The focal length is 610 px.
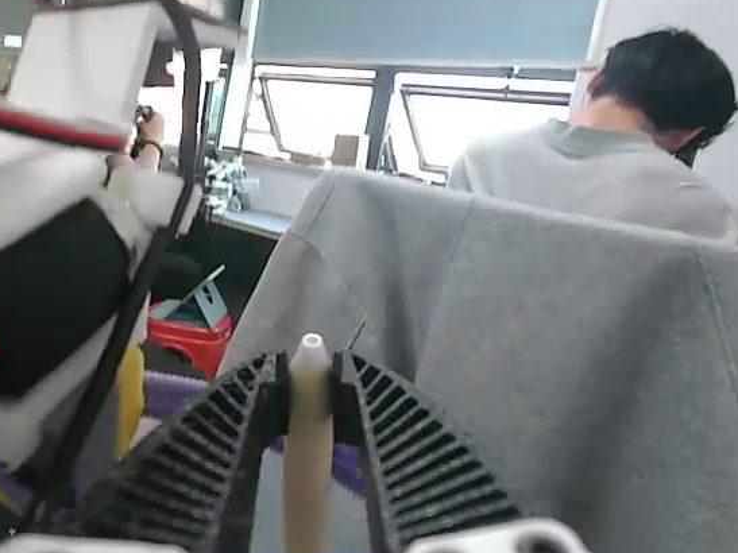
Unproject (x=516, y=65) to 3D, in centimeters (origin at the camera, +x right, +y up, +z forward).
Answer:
(49.8, 71.7, 207.8)

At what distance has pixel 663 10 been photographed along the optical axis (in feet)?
5.793

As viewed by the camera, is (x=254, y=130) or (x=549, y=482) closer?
(x=549, y=482)

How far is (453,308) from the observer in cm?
50.4

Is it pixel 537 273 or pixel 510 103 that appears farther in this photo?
pixel 510 103

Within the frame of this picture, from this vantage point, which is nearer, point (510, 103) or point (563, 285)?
point (563, 285)

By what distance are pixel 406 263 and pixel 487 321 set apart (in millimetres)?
92

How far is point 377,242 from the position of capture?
545mm

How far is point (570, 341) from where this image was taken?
0.474m

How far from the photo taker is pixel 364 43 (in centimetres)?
239.1

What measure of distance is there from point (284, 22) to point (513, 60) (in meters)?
1.082

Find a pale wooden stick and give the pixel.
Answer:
[309,479]

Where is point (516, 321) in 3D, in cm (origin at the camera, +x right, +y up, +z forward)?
(11.5, -3.5, 48.6)

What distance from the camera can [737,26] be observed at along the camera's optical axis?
166.9 cm

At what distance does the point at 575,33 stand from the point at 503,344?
178.7cm

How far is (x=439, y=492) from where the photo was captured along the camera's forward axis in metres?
0.091

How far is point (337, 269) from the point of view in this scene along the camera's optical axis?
552 mm

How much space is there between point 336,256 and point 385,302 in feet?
0.198
